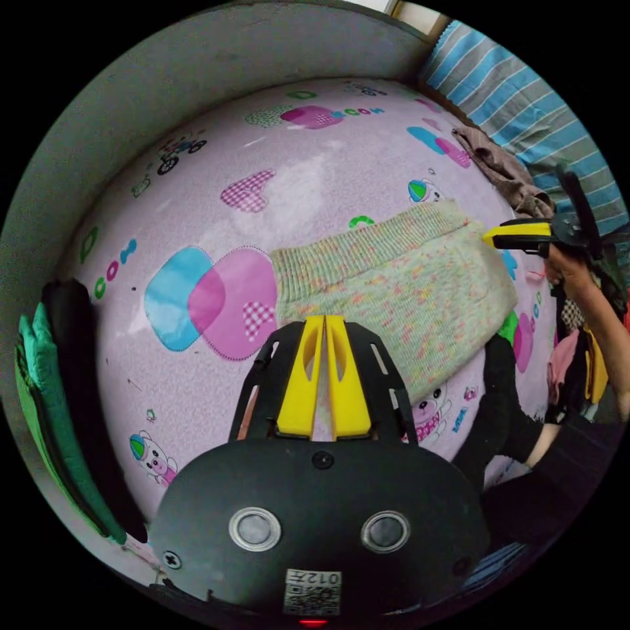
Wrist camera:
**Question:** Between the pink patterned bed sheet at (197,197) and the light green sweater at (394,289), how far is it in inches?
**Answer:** 12.7

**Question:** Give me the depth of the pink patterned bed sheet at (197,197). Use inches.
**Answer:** 8.4

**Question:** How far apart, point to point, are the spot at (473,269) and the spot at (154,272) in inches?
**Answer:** 19.0

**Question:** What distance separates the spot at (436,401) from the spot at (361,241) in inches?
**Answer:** 9.5

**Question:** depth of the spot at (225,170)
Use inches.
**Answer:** 8.7

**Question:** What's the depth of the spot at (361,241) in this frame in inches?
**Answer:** 8.9

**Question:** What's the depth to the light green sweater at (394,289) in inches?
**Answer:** 8.8

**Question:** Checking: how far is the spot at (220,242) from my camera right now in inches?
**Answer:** 8.3

